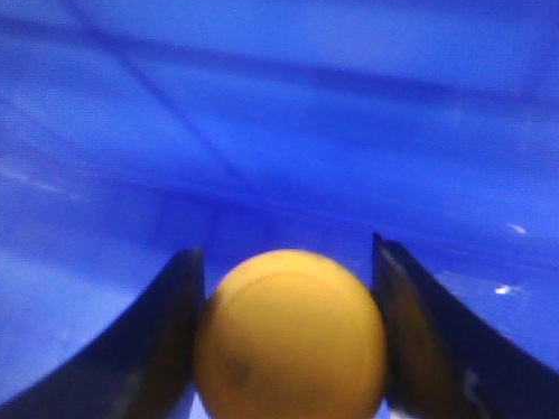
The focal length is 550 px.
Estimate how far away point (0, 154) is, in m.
0.213
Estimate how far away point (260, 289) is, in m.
0.098
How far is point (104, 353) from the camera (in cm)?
7.7
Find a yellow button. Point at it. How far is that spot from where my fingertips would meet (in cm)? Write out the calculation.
Where the fingertips would meet: pixel (289, 287), depth ≈ 11.7 cm
Yellow button: pixel (289, 346), depth ≈ 9.3 cm
Ahead = object depth - fingertip depth = 9.3 - 11.7 = -2.4 cm
Right of the fingertips ≈ 0.0 cm
Down from the fingertips ≈ 0.3 cm
Total distance = sqrt(ahead^2 + right^2 + down^2) = sqrt((-2.4)^2 + 0.0^2 + 0.3^2) = 2.4 cm
